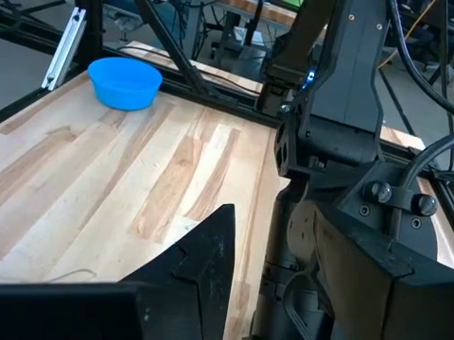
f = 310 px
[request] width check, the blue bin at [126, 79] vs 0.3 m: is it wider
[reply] no
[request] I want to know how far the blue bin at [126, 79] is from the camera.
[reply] Close to 560 mm.
